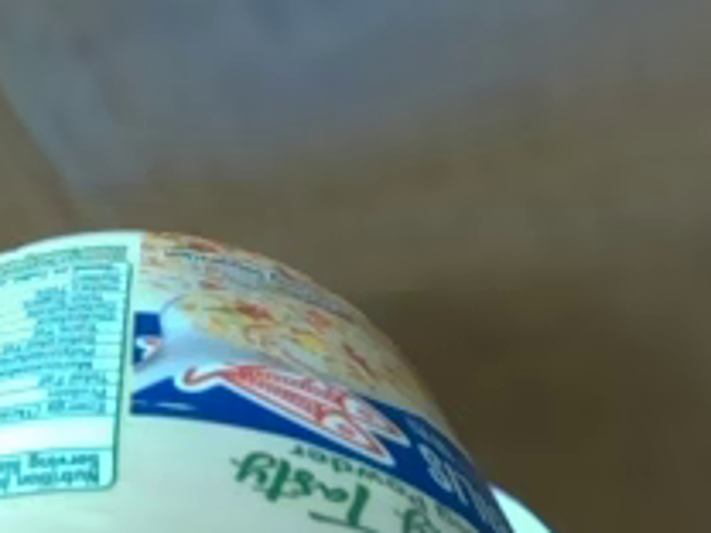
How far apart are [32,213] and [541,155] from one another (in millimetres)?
83

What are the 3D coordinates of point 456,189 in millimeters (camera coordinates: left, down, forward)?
(-14, -11, 170)

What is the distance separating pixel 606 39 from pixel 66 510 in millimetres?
110

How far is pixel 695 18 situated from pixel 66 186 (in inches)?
3.77

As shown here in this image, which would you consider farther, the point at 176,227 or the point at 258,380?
the point at 176,227

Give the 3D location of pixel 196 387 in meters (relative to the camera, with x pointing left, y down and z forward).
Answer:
(0.011, 0.009, 0.078)

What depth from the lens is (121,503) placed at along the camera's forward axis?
66 mm

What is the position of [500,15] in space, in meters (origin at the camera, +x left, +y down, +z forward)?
(-0.018, -0.033, 0.152)

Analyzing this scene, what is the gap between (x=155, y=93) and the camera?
16.5cm

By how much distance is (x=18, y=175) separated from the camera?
0.178 meters

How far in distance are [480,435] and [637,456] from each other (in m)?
0.026

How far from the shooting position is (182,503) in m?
0.067

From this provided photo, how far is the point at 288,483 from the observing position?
0.236ft

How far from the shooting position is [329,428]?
0.080m

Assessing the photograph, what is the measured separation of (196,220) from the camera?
0.180 metres

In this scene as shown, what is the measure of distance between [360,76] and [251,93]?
16 millimetres

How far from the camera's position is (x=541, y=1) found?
0.150 m

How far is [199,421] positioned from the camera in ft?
0.246
